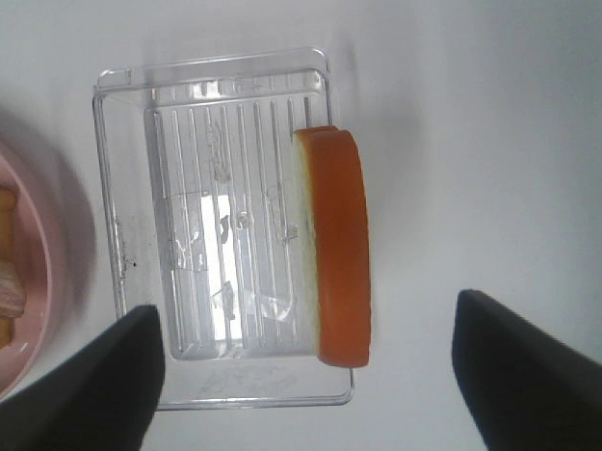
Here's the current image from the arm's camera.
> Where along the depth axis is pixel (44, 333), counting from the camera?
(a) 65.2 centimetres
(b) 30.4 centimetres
b
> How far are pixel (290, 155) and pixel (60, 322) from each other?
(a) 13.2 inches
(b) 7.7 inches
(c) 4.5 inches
b
